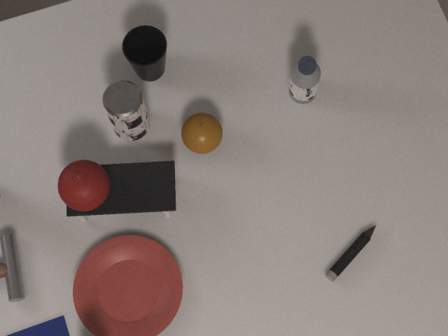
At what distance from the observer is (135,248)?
1372 mm

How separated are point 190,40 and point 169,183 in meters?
0.304

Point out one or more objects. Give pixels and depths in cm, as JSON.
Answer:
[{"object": "can", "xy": [126, 110], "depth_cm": 133.1}, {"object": "bottle", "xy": [304, 80], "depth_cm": 137.6}]

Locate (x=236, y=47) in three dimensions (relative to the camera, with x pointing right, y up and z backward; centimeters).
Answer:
(2.4, 22.2, -149.7)

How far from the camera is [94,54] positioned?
1.499m

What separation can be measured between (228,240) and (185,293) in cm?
11.6

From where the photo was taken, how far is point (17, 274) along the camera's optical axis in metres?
1.352

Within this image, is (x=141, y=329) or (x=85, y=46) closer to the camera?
(x=141, y=329)

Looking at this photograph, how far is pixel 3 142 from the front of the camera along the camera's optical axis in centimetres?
144.9

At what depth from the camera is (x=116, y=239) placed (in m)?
1.373

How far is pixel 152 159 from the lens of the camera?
1.433m

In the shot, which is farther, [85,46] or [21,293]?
[85,46]

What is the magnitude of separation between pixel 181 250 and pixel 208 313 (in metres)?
0.115

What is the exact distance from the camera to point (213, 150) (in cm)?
140.3

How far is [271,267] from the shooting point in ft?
4.486

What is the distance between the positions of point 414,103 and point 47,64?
26.45 inches

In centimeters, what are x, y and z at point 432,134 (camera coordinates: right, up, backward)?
(36.8, 6.0, -143.5)
